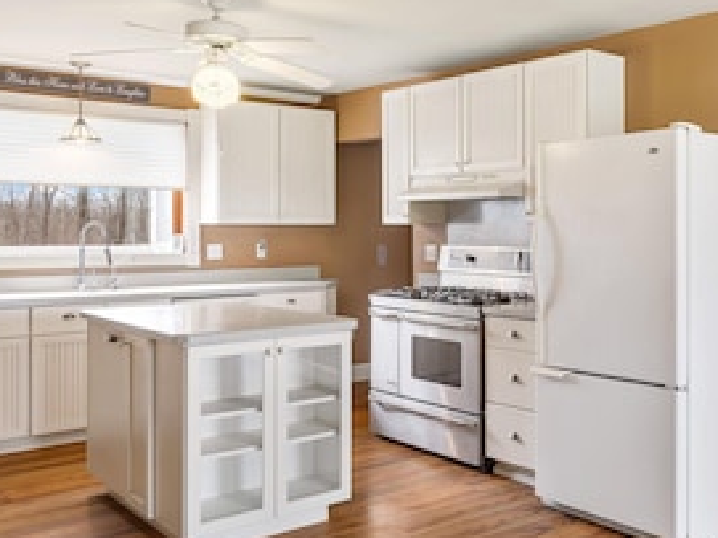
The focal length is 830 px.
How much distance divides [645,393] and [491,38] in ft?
7.37

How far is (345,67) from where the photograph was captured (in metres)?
5.44

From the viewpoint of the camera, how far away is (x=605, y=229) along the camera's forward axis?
340 centimetres

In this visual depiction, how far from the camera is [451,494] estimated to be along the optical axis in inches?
159

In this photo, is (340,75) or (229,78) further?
(340,75)

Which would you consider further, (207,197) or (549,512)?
(207,197)

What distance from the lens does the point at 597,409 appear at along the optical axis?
3475 mm

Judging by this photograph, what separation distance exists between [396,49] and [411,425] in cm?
220

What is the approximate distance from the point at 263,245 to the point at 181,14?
249 centimetres

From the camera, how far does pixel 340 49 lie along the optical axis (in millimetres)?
4887

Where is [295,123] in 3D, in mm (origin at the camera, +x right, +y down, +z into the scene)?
(-434, -1084, 6306)

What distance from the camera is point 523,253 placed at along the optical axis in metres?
4.97

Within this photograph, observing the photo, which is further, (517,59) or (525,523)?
(517,59)

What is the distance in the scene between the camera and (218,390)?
366 centimetres

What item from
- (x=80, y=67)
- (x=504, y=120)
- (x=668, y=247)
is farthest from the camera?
(x=80, y=67)

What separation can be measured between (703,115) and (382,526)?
244 centimetres

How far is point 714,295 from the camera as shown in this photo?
3.21m

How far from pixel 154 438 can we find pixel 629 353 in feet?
6.51

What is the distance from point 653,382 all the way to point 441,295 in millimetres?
1900

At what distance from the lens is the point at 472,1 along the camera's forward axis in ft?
12.5

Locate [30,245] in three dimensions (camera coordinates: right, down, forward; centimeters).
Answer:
(-204, -16, 572)

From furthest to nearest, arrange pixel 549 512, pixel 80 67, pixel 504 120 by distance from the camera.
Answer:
pixel 80 67
pixel 504 120
pixel 549 512

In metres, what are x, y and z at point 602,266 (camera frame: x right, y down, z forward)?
(1.04, -0.01, 3.43)
